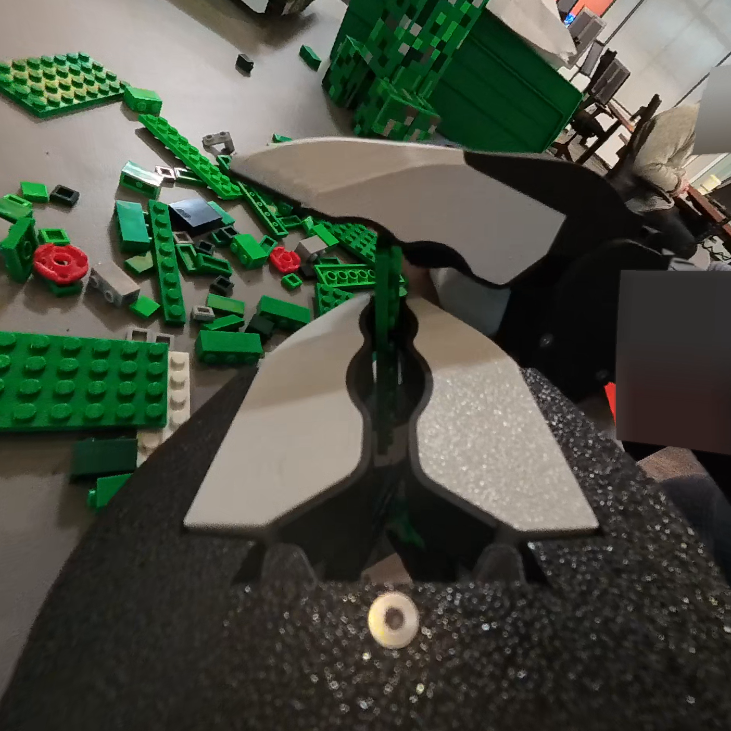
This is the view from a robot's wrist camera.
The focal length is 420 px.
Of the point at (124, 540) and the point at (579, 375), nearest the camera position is the point at (124, 540).
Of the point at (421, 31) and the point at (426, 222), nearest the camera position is the point at (426, 222).
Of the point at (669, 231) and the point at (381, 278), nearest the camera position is the point at (381, 278).
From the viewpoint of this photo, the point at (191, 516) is 69mm away.
